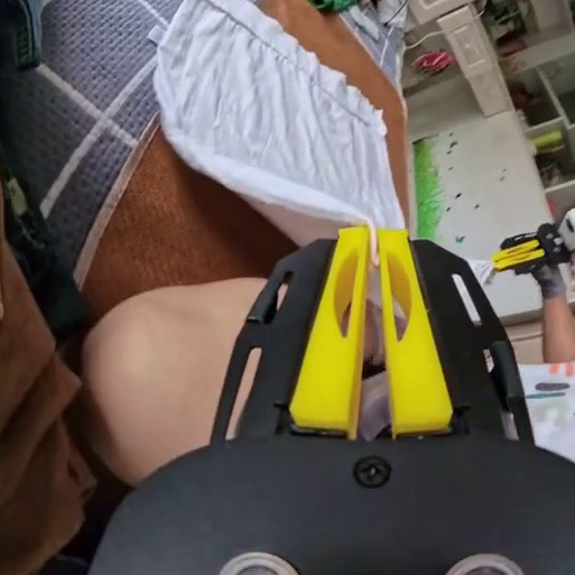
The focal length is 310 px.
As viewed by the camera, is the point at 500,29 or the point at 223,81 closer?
the point at 223,81

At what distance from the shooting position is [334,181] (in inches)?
31.30

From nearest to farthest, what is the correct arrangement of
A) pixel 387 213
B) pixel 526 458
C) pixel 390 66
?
pixel 526 458
pixel 387 213
pixel 390 66

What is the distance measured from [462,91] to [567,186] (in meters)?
1.61

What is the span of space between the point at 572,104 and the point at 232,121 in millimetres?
3431

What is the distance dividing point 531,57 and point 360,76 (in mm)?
2617

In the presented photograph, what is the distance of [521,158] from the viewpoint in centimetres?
191.2

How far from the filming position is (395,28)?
140.1cm

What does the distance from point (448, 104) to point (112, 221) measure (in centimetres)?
339.7

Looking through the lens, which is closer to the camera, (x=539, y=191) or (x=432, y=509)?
(x=432, y=509)

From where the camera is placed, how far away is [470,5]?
1300 mm

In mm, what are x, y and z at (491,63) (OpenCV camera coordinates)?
(1481, -1705, 1627)

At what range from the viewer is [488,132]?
2194mm

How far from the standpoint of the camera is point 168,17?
1.529ft

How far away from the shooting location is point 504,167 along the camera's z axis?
6.609 feet

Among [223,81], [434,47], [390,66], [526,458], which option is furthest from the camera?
[434,47]

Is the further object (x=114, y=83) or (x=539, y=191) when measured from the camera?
(x=539, y=191)

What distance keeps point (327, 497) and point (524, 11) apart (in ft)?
11.94

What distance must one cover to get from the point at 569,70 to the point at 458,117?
1386 millimetres

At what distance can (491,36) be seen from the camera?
1.89 m

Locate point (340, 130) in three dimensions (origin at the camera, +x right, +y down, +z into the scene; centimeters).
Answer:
(14.2, -46.9, 85.8)

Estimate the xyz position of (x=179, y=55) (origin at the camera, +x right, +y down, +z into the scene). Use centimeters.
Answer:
(-22.9, -40.5, 47.6)

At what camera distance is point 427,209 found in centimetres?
250.0
